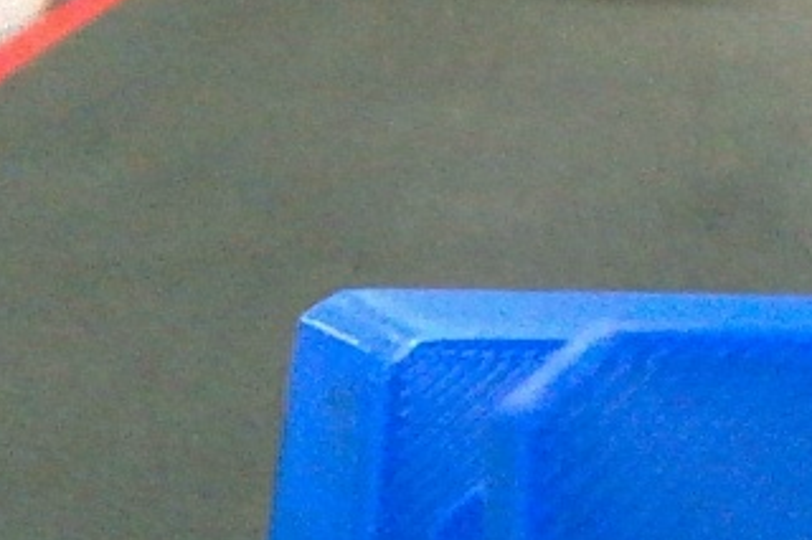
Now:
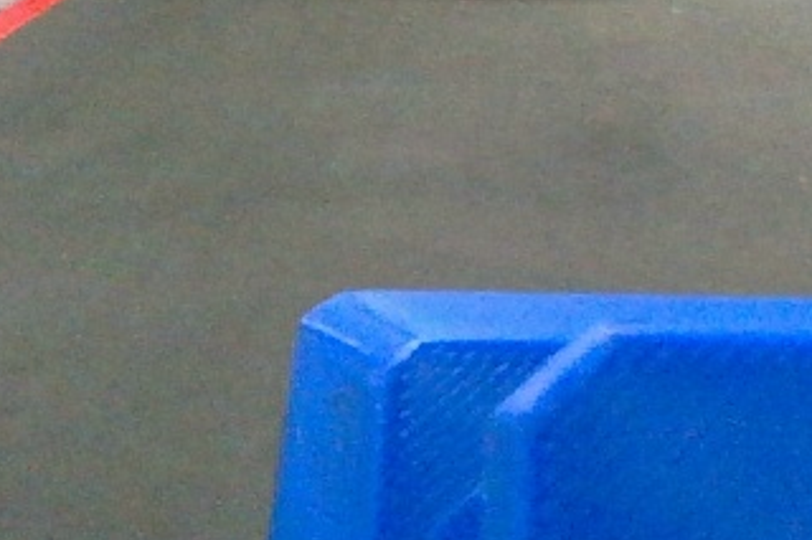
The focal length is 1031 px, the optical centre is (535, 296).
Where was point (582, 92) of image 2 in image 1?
[699, 130]
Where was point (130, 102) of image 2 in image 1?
[189, 119]
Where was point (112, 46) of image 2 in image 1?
[184, 45]
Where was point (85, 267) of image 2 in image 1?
[90, 345]
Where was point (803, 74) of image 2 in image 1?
out of view
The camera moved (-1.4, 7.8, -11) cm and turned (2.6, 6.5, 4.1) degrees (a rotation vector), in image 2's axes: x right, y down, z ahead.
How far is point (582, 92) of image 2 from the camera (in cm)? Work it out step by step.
Same point in image 1: (699, 130)
Lens distortion: small
With the camera's turn undone = (699, 130) rotated by (-2.6, -6.5, -4.1) degrees = (570, 172)
Parallax in y = 172 − 92 = 80 px
Pixels from centre = 172 − 296 = -124 px
Depth = (focal length × move down − pixels from centre × move ahead) / parallax = (1031 × 7.8 − (-124) × (-11)) / 80 = (8041.8 − 1364) / 80 = 6677.8 / 80 = 83.5 cm
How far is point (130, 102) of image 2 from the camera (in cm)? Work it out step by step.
Same point in image 1: (189, 119)
Lens distortion: small
With the camera's turn undone = (189, 119) rotated by (-2.6, -6.5, -4.1) degrees = (45, 190)
Parallax in y = 190 − 102 = 88 px
Pixels from centre = 190 − 296 = -106 px
Depth = (focal length × move down − pixels from centre × move ahead) / parallax = (1031 × 7.8 − (-106) × (-11)) / 88 = (8041.8 − 1166) / 88 = 6875.8 / 88 = 78.1 cm
